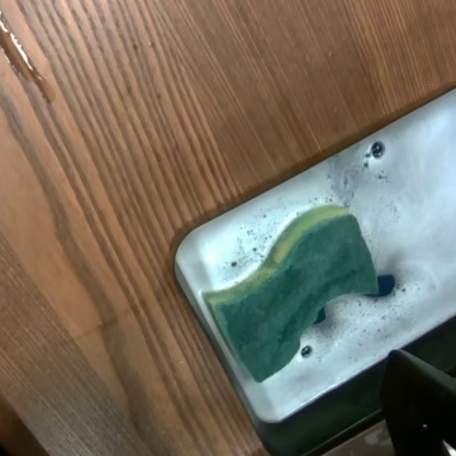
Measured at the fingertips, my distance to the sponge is 19.0 cm.
